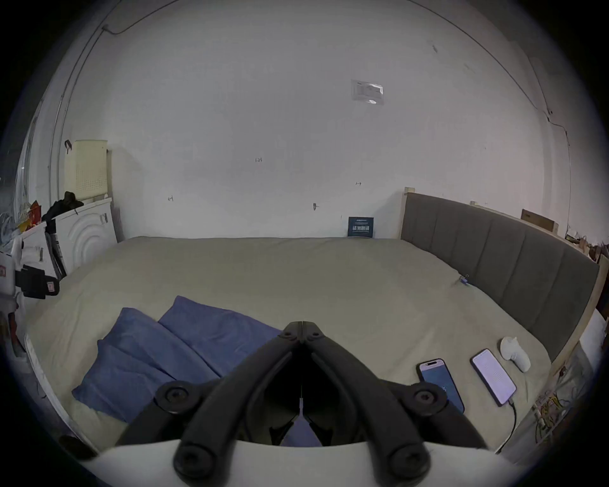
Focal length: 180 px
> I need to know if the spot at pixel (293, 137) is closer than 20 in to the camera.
No.
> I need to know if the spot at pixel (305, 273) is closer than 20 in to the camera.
No.
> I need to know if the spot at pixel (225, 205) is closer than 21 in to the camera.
No.
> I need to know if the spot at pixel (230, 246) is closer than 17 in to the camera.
No.
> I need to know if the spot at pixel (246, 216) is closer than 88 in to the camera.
Yes.
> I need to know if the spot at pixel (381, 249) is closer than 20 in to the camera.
No.
